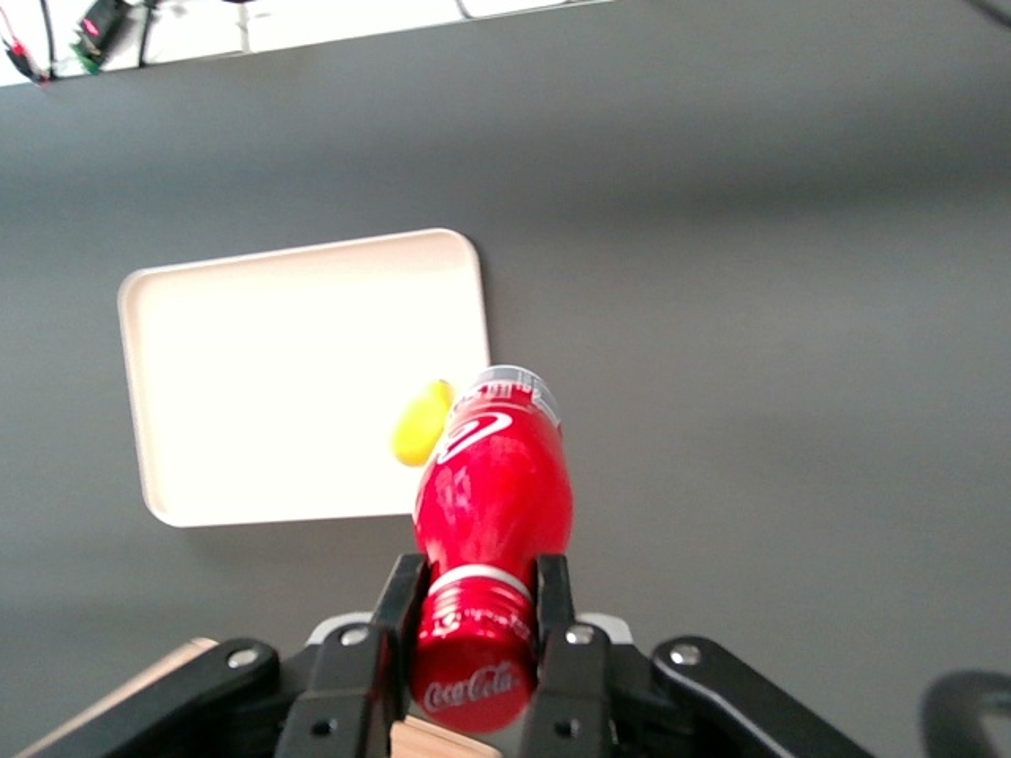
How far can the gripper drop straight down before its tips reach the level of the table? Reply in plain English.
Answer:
The drop is 40.7 centimetres.
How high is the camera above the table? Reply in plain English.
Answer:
The camera is at 55.6 centimetres.
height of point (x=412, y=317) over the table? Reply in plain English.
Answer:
Its height is 0.0 centimetres.
